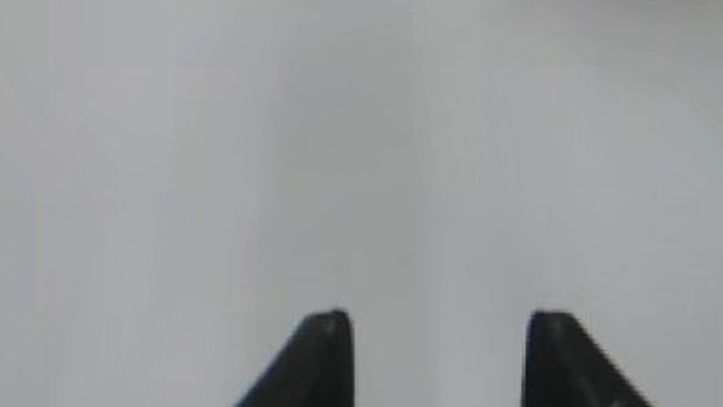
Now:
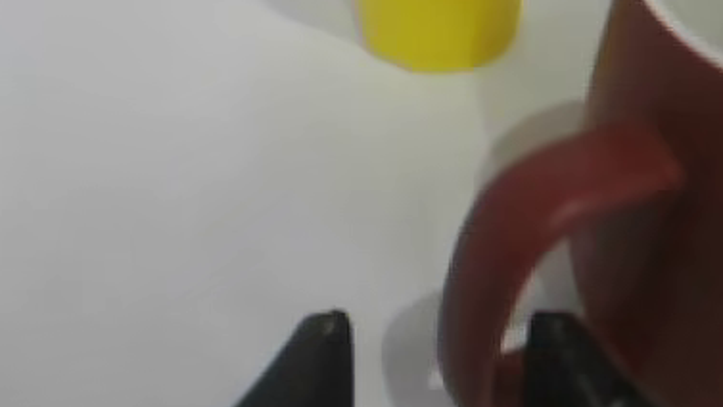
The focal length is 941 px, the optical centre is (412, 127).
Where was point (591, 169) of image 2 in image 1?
out of view
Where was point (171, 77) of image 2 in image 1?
out of view
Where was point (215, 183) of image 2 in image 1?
out of view
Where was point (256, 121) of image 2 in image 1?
out of view
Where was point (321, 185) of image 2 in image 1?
out of view
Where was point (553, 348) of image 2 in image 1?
on the gripper
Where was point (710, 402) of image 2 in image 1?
out of view
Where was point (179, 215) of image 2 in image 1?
out of view
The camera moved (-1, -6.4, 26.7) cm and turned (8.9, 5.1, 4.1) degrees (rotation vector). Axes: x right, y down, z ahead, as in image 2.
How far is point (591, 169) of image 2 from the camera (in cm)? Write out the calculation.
Match in image 1: out of view, so can't triangulate
Estimated depth ≈ 14.0 cm
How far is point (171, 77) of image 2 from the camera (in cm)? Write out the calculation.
Match in image 1: out of view, so can't triangulate
Estimated depth ≈ 27.5 cm
